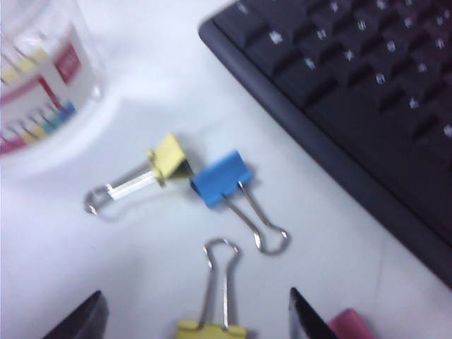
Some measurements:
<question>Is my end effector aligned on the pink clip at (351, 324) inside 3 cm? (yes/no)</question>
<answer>No.</answer>
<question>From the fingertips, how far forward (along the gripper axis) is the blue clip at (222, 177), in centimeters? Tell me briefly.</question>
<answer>Looks like 5.9 cm.</answer>
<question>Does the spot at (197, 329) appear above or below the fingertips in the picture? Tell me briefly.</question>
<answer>The spot at (197, 329) appears below the fingertips in the picture.</answer>
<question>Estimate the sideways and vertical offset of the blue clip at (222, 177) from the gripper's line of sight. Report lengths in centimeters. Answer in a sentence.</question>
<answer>Shift 0.4 cm to the right and 0.3 cm up.</answer>
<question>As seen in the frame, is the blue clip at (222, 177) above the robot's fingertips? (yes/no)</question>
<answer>Yes.</answer>
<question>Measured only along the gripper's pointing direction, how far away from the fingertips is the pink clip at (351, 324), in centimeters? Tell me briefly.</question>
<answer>Approx. 0.9 cm.</answer>
